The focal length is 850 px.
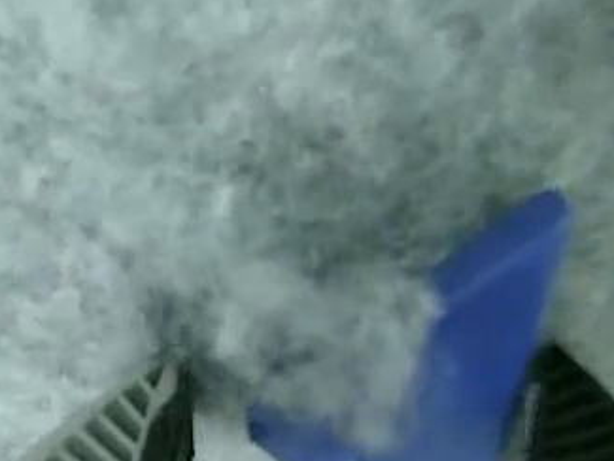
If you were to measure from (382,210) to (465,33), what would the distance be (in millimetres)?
23

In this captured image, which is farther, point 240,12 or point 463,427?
point 463,427

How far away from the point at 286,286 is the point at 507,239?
2.8 cm

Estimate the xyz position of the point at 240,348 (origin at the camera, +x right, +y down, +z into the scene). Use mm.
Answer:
(-9, 16, 114)

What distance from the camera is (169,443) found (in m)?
0.107

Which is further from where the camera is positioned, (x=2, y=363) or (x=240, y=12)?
(x=2, y=363)

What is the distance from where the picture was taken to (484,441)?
0.382 feet

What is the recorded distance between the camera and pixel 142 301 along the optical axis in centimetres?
11.0

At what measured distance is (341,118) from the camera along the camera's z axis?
0.327 ft

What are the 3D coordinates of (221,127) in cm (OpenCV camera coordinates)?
(-1.0, -1.2, 10.0)

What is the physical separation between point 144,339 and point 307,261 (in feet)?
0.081

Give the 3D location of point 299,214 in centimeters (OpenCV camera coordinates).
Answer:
(-0.1, -0.2, 10.5)

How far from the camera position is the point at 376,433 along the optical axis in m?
0.114

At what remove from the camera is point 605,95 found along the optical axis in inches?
3.91

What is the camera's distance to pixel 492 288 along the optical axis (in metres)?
0.104

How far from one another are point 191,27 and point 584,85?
0.045 metres

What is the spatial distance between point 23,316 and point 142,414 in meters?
0.021

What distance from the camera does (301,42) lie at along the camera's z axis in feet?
0.314

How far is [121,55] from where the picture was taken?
3.78 inches

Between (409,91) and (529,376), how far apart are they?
43mm
